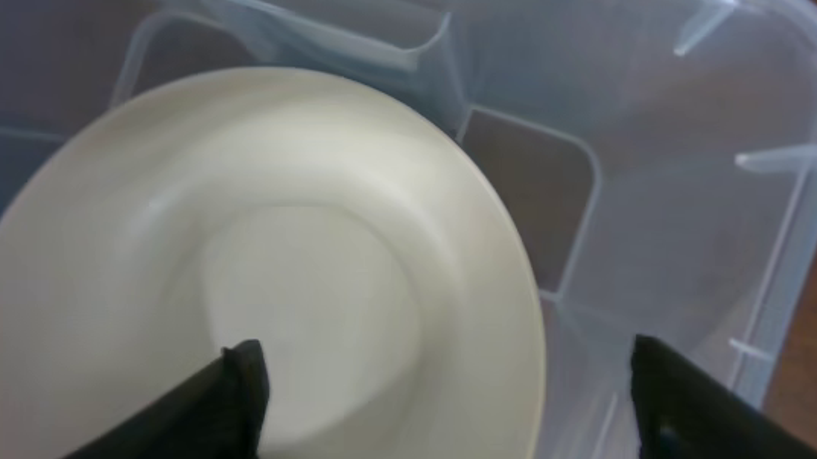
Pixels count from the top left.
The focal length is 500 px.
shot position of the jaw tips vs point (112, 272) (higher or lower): Lower.
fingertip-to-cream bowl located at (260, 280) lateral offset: 7.8 centimetres to the left.
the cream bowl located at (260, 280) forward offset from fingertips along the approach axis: 10.7 centimetres.
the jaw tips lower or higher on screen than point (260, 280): Lower.
